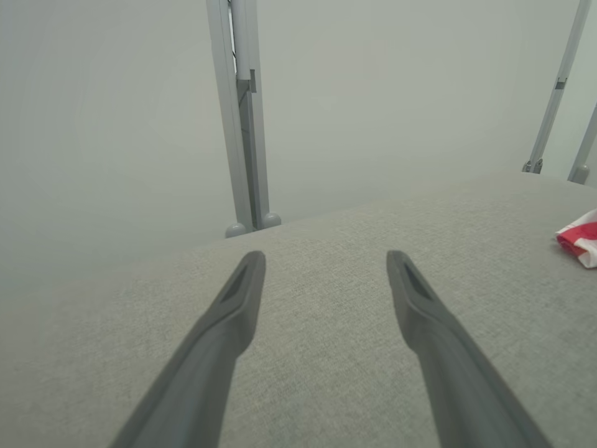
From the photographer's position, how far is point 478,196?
14.83 inches

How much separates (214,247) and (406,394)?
0.21 metres

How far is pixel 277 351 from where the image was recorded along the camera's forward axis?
16.6 centimetres

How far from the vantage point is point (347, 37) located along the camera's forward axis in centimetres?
54.9

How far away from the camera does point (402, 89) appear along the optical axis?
0.64 m

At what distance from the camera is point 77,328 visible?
19.7 centimetres

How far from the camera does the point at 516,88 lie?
77.7 centimetres

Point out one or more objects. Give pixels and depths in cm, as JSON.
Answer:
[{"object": "table", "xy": [493, 280], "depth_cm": 21.0}]

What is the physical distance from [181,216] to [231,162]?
0.13 m

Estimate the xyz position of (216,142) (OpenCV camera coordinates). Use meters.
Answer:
(-0.135, -0.135, 0.528)

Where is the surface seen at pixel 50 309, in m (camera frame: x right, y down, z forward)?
(-0.169, 0.059, 0.218)

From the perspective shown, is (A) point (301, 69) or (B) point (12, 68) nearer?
(B) point (12, 68)

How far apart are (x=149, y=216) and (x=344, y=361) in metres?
0.46

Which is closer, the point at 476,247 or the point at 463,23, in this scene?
the point at 476,247

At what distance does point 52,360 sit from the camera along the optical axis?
0.566 feet

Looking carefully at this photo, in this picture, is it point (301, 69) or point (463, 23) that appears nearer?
point (301, 69)

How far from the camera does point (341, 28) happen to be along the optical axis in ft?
1.76

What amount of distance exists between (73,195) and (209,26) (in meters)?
0.31
